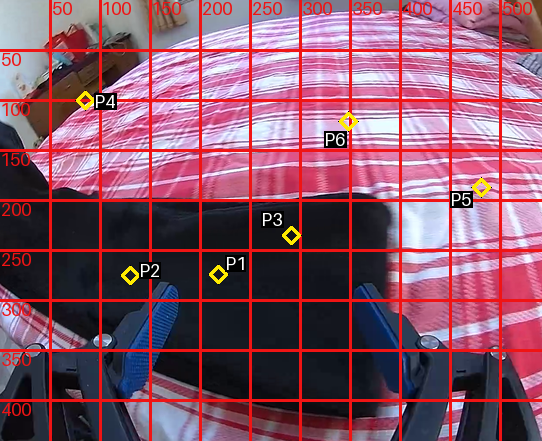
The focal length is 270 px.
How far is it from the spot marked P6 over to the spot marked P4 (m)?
2.173 meters
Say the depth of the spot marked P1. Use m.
0.179 meters
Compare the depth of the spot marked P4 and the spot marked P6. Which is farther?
The spot marked P4
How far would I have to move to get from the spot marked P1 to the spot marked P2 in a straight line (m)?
0.084 meters
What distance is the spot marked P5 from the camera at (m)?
0.168 meters
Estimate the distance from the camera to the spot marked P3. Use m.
0.175 meters
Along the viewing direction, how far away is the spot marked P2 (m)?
0.200 meters
